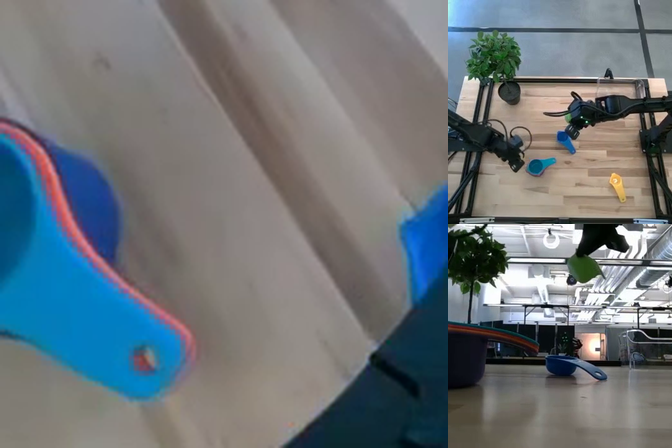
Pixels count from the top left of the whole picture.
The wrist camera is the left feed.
Measured point to point, the surface at (209,256) and the surface at (354,240) are 6 cm apart.
The distance between the lens and the surface at (11,380) is 41 cm.
Seen from the camera, the surface at (14,284) lies at a depth of 33 cm.
The depth of the surface at (217,215) is 38 cm.
The estimated distance from the surface at (142,230) to the surface at (217,215) is 4 cm.
In this image, the depth of the surface at (209,256) is roughly 38 cm.
The surface at (354,240) lies at roughly 35 cm from the camera.
The camera sees the surface at (19,310) at a depth of 33 cm.
